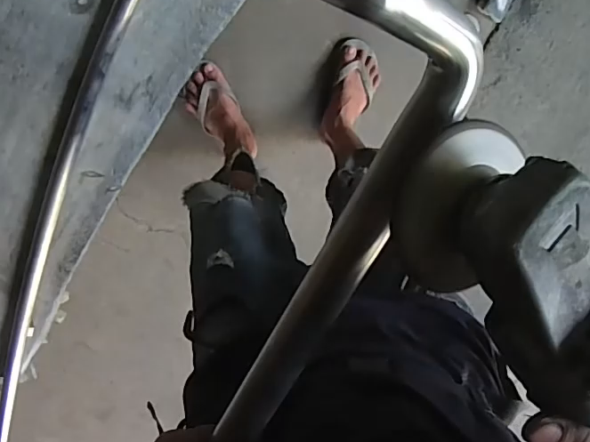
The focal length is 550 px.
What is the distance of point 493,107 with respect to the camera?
1262 millimetres

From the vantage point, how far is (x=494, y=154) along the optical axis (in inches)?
8.57

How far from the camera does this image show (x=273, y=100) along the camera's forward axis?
49.71 inches

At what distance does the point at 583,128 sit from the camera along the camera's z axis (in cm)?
125.7

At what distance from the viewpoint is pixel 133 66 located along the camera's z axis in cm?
58.1

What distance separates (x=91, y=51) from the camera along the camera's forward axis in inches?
22.06

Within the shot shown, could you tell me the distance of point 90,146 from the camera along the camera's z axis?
2.027ft

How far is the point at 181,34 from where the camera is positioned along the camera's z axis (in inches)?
22.49
